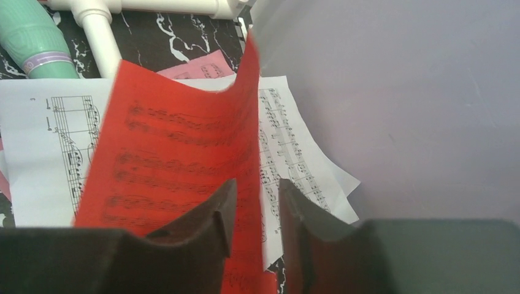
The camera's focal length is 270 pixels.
How far should you strafe to line up with the teal microphone? Roughly 18.8 centimeters to the left for the teal microphone.
How far should you strafe to line up with the red music sheet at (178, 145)? Roughly 7.2 centimeters to the left for the red music sheet.
How far forward is the red music sheet, measured from the fingertips along where the gripper points? Close to 7.7 centimeters.
how much further does the gripper need to advance to be level with the teal microphone About 13.3 centimeters, forward only.
